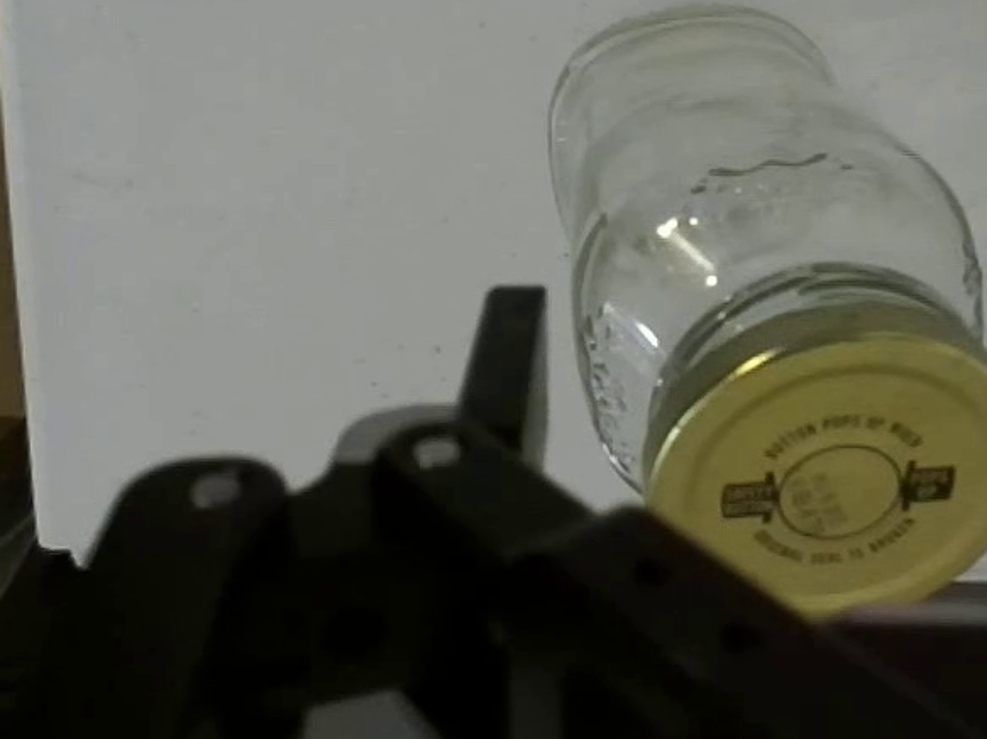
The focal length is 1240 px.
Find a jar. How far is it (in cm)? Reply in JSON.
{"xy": [803, 399], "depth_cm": 19.8}
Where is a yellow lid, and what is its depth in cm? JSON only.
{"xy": [840, 459], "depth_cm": 20.4}
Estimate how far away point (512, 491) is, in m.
0.11
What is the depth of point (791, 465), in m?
0.20
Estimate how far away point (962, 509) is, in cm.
21.2
